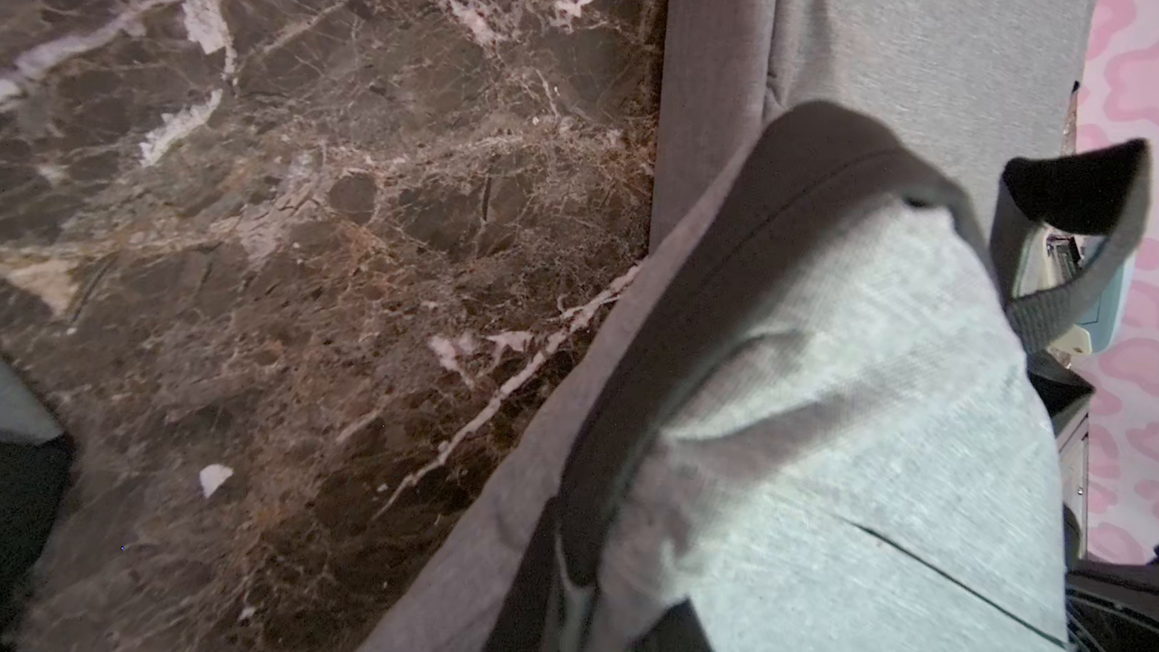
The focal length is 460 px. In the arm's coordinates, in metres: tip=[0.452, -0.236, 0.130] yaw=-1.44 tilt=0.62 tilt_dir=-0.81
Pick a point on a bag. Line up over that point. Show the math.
Bag: pixel (859, 536)
Where the gripper would land: (464, 360)
Offset right in the image: about 0.054 m
Offset up in the image: about -0.009 m
Image right, in the arm's axes = (cos(yaw), sin(yaw)) = (cos(-1.44), sin(-1.44)) = (0.130, -0.991)
Image up, in the arm's axes = (-sin(yaw), cos(yaw)) = (0.991, 0.130)
Move = offset right * image right + offset up * image up = 0.054 * (0.130, -0.991) + (-0.009) * (0.991, 0.130) = (-0.002, -0.055) m
Goal = tip + move = (0.452, -0.236) + (-0.002, -0.055) = (0.450, -0.291) m
Distance to move = sqrt((-0.002)^2 + (-0.055)^2) = 0.055 m
Lined up before moving (within 0.02 m)? 0.055 >= 0.02, so no
